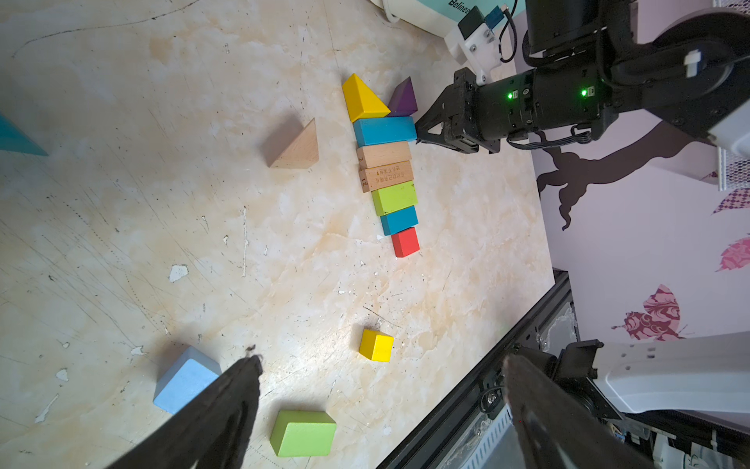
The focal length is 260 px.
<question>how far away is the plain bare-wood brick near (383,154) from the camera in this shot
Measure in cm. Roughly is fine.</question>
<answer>32 cm</answer>
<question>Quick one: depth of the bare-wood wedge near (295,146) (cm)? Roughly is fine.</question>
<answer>24 cm</answer>
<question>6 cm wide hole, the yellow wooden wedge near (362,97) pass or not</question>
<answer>Yes</answer>
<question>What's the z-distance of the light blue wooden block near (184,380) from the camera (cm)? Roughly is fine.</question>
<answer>18 cm</answer>
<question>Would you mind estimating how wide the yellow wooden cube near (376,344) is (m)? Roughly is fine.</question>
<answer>0.03 m</answer>
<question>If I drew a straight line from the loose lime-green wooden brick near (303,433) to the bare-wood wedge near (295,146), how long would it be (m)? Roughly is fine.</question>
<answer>0.24 m</answer>
